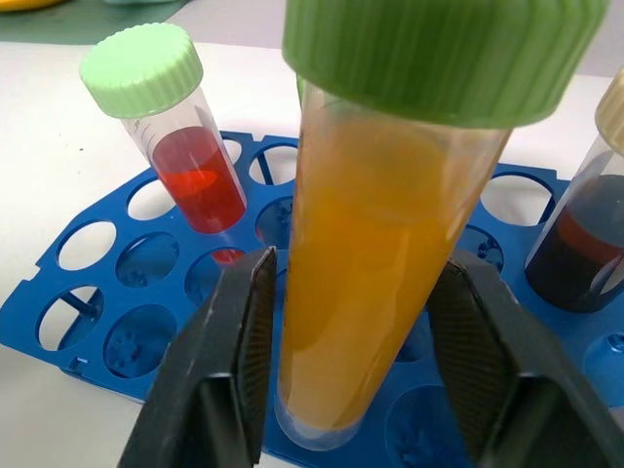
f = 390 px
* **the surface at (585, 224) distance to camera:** 10 centimetres
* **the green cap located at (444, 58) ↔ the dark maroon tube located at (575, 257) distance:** 9 centimetres
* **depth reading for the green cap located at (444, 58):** 5 centimetres
